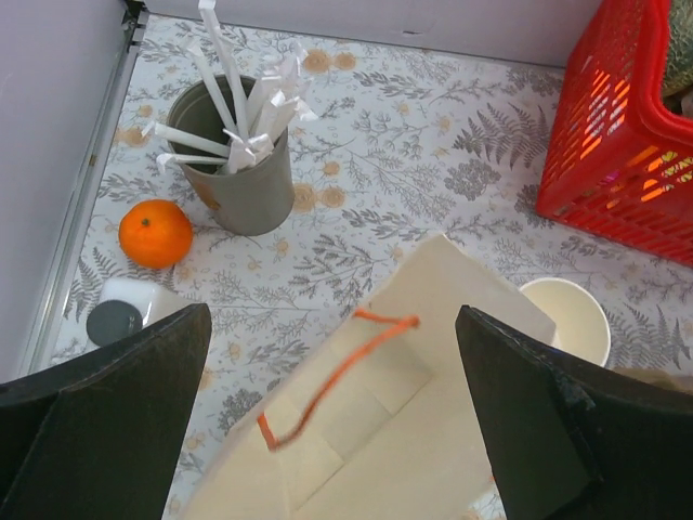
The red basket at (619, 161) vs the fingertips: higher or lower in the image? higher
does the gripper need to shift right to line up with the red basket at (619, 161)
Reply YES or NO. YES
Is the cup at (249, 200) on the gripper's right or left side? left
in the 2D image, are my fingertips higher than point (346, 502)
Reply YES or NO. YES
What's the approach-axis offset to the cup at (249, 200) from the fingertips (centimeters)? 23.0 cm
